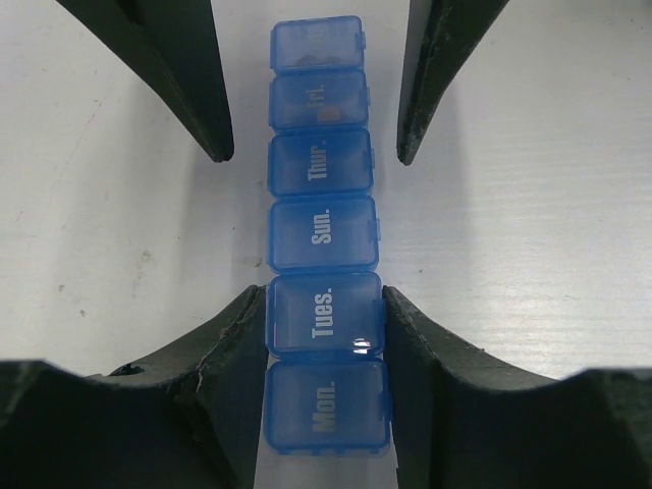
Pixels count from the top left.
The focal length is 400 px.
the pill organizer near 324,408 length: 39 mm
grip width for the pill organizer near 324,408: 26 mm
